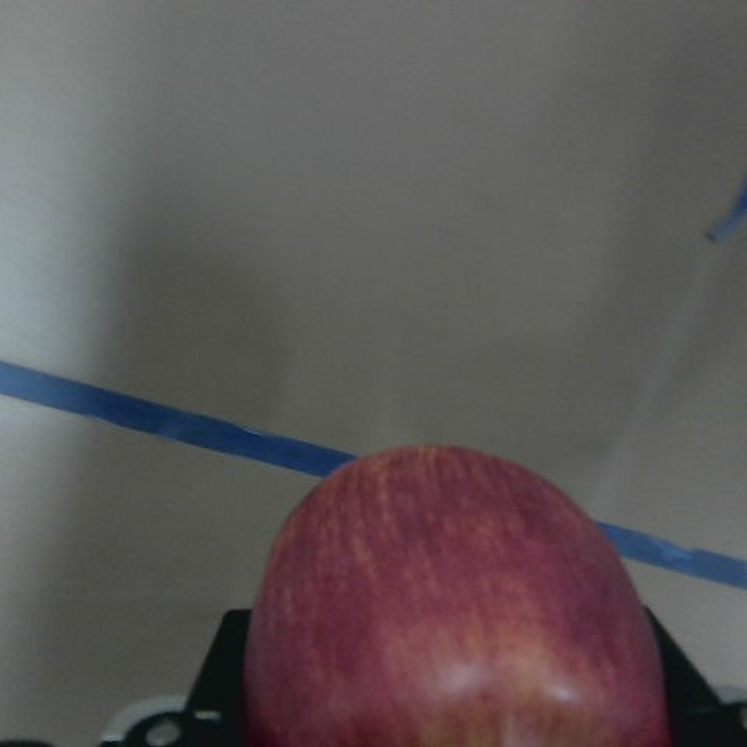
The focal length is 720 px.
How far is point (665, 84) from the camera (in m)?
0.203
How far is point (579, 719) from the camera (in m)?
0.108
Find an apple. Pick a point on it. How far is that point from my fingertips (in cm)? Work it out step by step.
Where the fingertips would meet: at (433, 635), depth ≈ 16.0 cm
Apple: at (444, 606), depth ≈ 11.4 cm
Ahead = object depth - fingertip depth = 11.4 - 16.0 = -4.6 cm
Right of the fingertips ≈ -0.2 cm
Down from the fingertips ≈ -2.1 cm
Distance = sqrt(ahead^2 + right^2 + down^2) = sqrt((-4.6)^2 + (-0.2)^2 + (-2.1)^2) = 5.1 cm
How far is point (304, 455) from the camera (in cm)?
22.6
